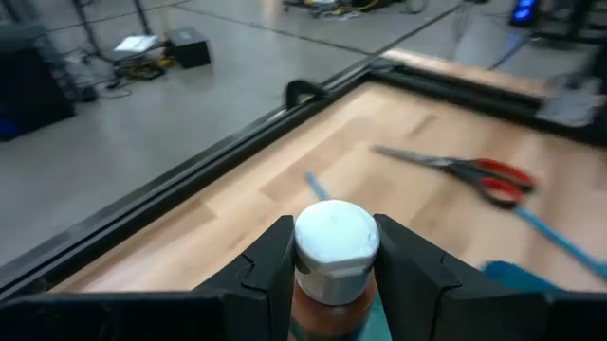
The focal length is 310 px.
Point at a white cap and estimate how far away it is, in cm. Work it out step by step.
Pixel: (336, 226)
Endpoints: (337, 200), (337, 304)
Size in pixels = 304 - 200 = 104 px
True size: about 3.5 cm
Depth = focal length * true size / size in pixels = 310 * 3.5 / 104 = 10.4 cm
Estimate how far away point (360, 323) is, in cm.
11.3
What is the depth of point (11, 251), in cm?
134.1
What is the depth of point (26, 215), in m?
1.500
